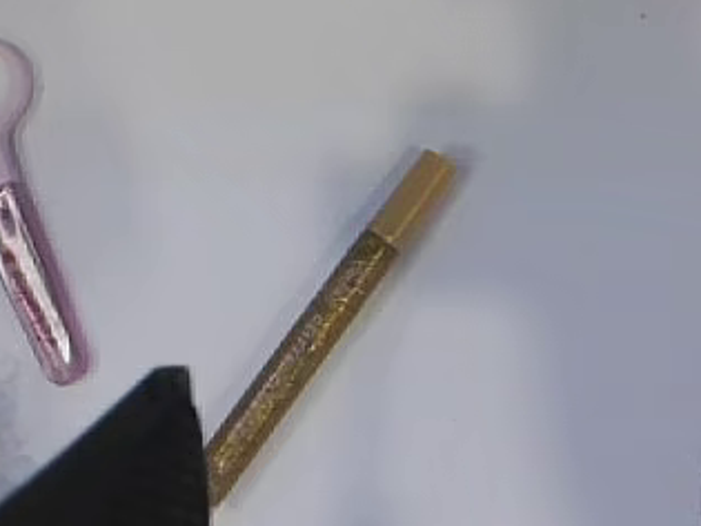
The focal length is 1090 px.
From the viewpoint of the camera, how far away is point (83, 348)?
1.198 feet

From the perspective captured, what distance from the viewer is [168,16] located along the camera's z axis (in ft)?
1.238

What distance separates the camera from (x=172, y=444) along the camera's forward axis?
0.359 feet

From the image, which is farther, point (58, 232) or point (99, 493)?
point (58, 232)

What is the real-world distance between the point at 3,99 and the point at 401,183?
0.143 meters

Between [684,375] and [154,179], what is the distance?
18.2 centimetres

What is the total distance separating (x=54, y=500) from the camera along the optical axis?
9.4 centimetres

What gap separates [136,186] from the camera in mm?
371

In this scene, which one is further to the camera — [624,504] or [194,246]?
[194,246]

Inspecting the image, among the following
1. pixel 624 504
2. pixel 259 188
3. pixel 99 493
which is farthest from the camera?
pixel 259 188

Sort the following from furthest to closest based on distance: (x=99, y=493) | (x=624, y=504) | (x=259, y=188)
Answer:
(x=259, y=188) → (x=624, y=504) → (x=99, y=493)

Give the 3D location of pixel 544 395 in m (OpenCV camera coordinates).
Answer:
(0.059, 0.041, 0.335)

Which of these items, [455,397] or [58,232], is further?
[58,232]

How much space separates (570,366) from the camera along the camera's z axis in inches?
13.18

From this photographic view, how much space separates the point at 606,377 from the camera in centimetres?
33.2

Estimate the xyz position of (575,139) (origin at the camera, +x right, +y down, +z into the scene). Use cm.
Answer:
(7.2, -3.9, 34.4)

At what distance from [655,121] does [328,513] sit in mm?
159

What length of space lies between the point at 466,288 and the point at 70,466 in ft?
0.831

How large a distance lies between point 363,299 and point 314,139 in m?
0.057

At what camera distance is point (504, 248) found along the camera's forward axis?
13.54 inches

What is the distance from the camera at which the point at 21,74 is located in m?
0.382

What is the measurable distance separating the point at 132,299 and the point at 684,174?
18.2 centimetres

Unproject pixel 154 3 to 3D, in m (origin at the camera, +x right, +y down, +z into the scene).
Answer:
(-0.067, -0.089, 0.379)
